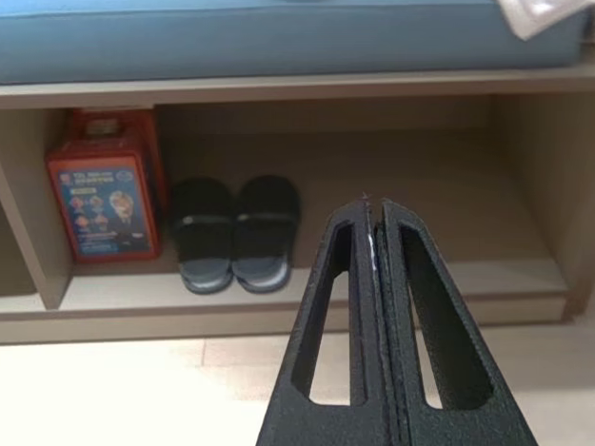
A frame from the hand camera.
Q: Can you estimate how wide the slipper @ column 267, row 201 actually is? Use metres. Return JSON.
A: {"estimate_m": 0.099}
